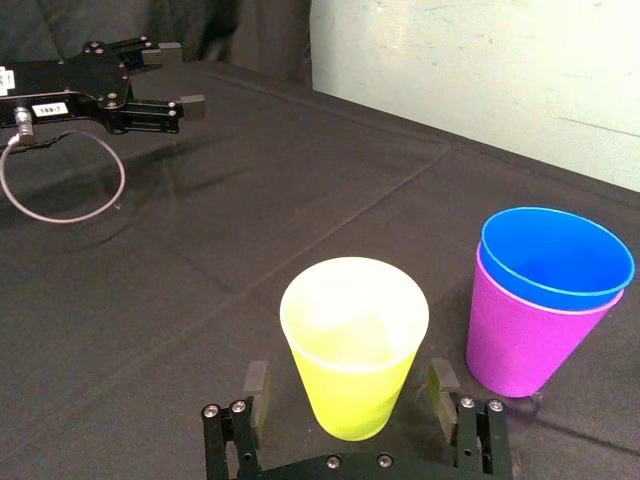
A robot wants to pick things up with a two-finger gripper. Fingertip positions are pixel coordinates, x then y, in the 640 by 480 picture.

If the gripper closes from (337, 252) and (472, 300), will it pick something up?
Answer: No

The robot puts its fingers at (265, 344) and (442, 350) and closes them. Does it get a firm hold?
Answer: Yes

